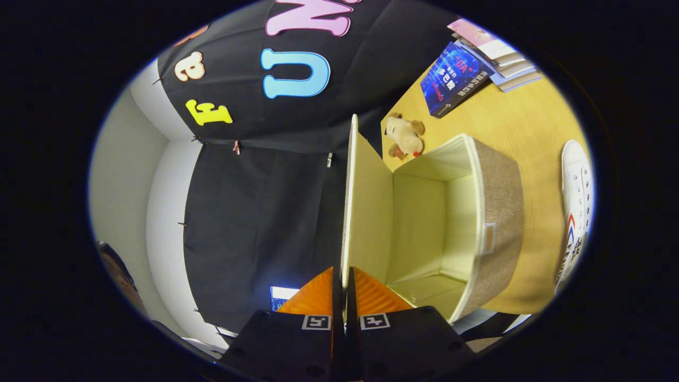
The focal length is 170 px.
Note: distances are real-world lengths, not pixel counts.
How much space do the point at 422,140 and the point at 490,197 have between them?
42.5 centimetres

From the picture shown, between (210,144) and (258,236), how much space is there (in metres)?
0.935

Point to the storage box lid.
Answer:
(366,212)

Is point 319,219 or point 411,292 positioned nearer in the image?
point 411,292

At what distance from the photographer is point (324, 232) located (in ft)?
3.374

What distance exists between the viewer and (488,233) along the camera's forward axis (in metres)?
0.136

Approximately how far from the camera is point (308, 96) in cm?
70.8

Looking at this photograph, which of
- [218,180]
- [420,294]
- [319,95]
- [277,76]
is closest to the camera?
[420,294]

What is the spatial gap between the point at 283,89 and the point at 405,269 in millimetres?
935

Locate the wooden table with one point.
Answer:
(509,122)

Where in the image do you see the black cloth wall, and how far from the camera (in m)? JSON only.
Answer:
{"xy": [254, 212], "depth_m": 0.969}

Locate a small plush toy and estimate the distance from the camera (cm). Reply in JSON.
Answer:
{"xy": [406, 137], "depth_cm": 50.4}

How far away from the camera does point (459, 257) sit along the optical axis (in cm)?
29.8

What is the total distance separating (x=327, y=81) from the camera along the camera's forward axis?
23.89 inches

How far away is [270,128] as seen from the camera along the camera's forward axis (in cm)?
97.0

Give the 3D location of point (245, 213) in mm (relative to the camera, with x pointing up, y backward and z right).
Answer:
(-110, -953, -618)

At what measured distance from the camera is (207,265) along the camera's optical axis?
79.7cm

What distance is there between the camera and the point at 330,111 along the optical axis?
83.2 cm

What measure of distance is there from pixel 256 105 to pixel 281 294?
1198 mm

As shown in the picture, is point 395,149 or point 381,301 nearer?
point 381,301

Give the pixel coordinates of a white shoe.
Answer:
(575, 212)

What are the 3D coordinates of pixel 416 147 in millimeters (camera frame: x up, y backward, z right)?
(179, -483, 219)
